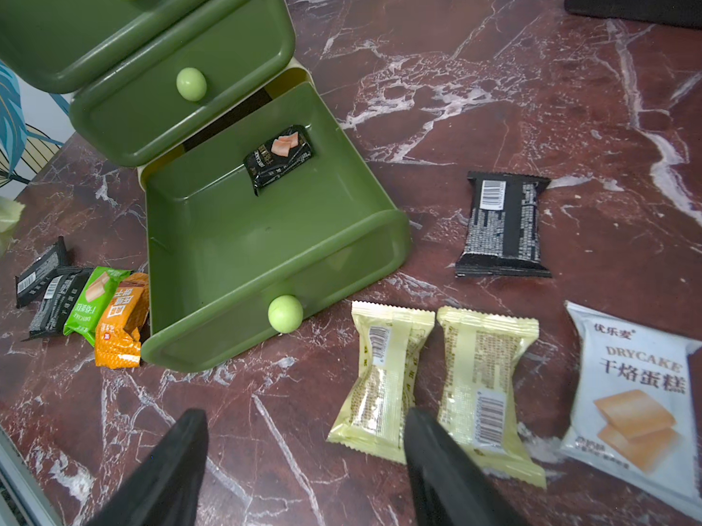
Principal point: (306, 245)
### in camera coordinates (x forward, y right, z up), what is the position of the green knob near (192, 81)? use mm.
(264, -91, 122)

